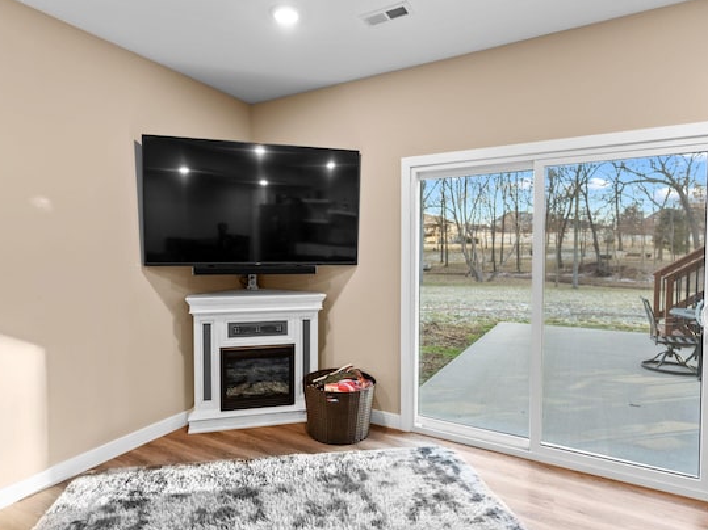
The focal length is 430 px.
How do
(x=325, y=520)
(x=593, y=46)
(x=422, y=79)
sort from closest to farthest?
(x=325, y=520)
(x=593, y=46)
(x=422, y=79)

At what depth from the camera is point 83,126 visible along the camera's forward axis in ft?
8.29

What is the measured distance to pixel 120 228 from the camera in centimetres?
276

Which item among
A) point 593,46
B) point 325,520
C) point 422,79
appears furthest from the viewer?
point 422,79

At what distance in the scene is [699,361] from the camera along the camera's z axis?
7.86ft

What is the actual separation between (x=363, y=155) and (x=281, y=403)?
1999 mm

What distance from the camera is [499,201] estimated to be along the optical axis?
117 inches

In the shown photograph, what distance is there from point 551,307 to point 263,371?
2084mm

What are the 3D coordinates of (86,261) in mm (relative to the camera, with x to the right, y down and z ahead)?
(-1632, -20, 2562)

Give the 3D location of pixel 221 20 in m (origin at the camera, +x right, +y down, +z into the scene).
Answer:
(-0.75, -1.39, 2.43)

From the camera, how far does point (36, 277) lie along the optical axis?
2.31 metres

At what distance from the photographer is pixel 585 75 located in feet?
8.39

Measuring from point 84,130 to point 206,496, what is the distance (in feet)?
7.28

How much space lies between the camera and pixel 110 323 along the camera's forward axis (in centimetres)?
271

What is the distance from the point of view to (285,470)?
2.52m

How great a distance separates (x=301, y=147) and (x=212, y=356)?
65.9 inches

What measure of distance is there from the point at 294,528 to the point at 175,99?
288 cm

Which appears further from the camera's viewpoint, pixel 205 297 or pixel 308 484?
pixel 205 297

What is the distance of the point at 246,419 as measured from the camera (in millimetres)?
3189

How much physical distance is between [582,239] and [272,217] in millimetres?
2080

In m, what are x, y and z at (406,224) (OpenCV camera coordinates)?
(0.38, -0.29, 3.14)

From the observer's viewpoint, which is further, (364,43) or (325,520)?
(364,43)
